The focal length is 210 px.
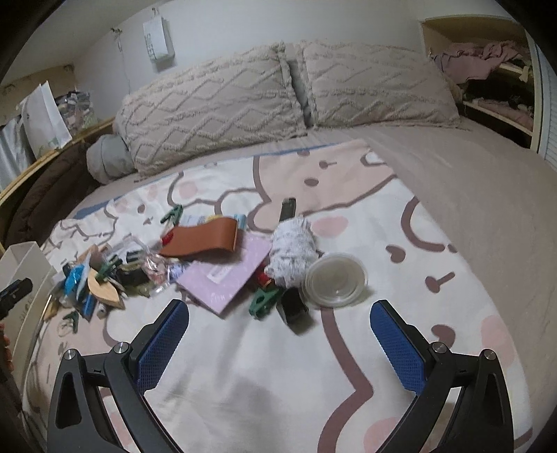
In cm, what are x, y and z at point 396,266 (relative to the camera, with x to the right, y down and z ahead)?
(11.1, 2.5, 18.4)

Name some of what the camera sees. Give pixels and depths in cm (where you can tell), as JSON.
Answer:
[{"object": "clear round lid", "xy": [335, 279]}, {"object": "open closet", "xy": [487, 70]}, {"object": "cartoon-print blanket", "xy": [347, 195], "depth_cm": 29.3}, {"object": "pink card", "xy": [226, 274], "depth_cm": 20.4}, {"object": "green clip", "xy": [263, 301], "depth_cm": 18.8}]

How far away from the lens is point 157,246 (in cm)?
24.9

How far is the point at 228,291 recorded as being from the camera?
7.50 inches

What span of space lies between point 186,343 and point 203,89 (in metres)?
0.738

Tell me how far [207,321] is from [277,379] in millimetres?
85

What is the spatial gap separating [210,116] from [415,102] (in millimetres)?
742

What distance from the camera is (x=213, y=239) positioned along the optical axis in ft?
0.694

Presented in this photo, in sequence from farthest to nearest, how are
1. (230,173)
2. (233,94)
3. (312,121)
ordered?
(312,121) → (233,94) → (230,173)

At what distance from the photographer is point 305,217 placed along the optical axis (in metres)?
0.284

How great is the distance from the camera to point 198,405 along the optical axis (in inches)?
4.85

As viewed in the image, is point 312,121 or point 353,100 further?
point 312,121

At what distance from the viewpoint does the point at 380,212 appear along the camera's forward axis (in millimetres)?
240

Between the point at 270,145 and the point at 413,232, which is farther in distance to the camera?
the point at 270,145

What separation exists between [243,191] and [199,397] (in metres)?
0.313

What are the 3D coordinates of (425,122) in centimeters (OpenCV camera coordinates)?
(54.8, -44.1, 58.3)

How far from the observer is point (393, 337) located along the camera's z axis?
0.255 ft

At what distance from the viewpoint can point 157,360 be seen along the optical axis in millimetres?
68
